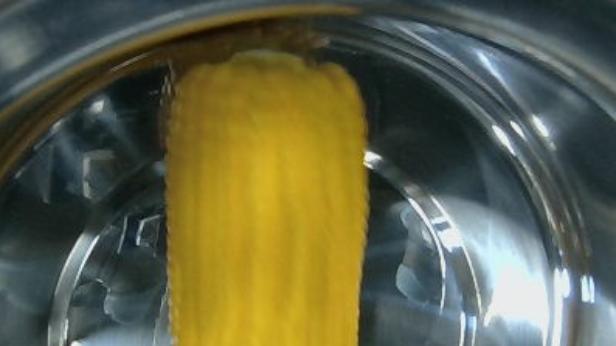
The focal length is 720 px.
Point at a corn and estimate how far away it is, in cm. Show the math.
Location: (266, 131)
Endpoints: (169, 273), (360, 273)
Span in pixels = 360 - 169 = 191 px
True span ≈ 4.6 cm
Depth = focal length · true span / span in pixels = 720 · 4.6 / 191 = 17.3 cm
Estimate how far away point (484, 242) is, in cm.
21.9
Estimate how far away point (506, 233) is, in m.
0.214
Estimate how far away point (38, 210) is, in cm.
19.7
